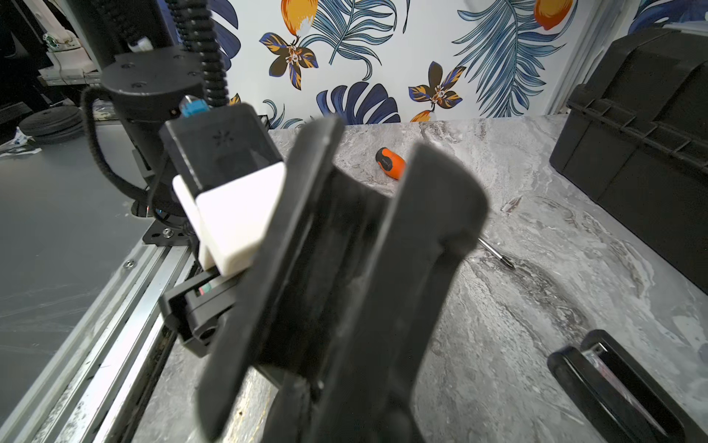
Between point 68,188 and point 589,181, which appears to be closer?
point 589,181

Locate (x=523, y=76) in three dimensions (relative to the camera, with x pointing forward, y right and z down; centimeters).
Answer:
(59.2, 43.2, -31.3)

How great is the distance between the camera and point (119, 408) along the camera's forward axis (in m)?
0.206

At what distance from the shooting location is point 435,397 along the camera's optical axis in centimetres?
20.2

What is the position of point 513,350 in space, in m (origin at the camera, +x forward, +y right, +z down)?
(0.226, 0.155, 0.114)

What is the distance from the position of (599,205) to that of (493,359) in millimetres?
299

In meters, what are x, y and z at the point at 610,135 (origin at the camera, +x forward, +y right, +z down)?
(0.323, 0.350, -0.099)

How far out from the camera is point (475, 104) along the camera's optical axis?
0.631 meters

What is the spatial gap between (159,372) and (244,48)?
1.871 ft

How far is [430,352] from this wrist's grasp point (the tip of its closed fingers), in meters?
0.167

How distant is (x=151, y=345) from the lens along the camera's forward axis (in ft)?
0.794

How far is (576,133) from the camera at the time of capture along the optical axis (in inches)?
14.61

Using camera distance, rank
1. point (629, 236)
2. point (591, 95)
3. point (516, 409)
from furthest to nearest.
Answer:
point (591, 95)
point (629, 236)
point (516, 409)

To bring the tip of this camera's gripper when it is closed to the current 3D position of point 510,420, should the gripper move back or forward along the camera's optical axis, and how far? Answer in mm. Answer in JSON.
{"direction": "forward", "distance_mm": 95}

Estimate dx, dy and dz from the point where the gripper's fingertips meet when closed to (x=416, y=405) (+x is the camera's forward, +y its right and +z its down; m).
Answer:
(0.103, 0.059, 0.090)

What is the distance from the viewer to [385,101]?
620 mm

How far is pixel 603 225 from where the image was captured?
0.329m

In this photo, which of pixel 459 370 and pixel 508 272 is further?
pixel 508 272

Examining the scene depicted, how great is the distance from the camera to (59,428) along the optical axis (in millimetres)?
197

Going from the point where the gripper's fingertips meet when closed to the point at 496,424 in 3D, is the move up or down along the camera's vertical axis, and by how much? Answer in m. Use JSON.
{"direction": "down", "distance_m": 0.097}

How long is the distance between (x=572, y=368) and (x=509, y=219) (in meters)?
0.197

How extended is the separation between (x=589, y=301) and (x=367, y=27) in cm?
56.7

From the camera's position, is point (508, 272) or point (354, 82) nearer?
point (508, 272)

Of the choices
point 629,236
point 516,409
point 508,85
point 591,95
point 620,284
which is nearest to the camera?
point 516,409

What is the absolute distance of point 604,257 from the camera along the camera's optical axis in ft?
0.962

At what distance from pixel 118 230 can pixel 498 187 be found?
57.2 cm

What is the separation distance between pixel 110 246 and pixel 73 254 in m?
0.043
